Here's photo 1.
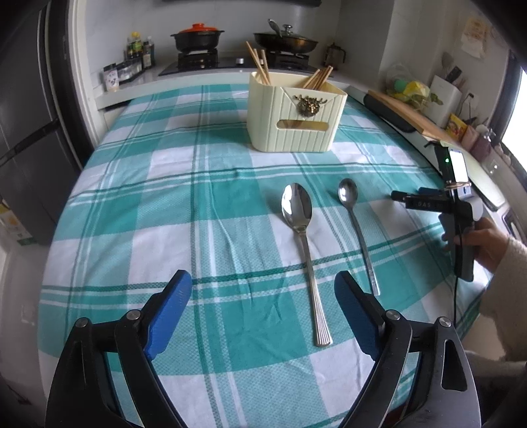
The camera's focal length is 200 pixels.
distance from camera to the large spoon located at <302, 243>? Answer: about 9.3 in
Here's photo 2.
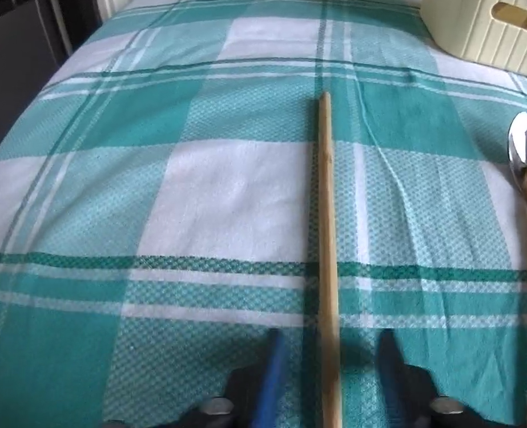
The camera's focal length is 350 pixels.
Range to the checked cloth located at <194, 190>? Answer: about 7.0 in
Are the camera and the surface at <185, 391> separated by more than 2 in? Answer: yes
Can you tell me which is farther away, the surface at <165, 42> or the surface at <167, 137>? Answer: the surface at <165, 42>
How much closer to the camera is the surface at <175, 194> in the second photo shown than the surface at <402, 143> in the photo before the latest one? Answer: 12.2 in
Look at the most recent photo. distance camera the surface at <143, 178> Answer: about 7.3 in
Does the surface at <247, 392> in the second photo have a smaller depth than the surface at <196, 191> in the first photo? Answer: yes
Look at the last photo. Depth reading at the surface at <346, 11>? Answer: about 12.6 in
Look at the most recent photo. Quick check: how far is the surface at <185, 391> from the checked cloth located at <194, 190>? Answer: about 3.8 in
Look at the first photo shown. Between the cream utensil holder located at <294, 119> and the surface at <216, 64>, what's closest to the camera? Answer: the cream utensil holder located at <294, 119>
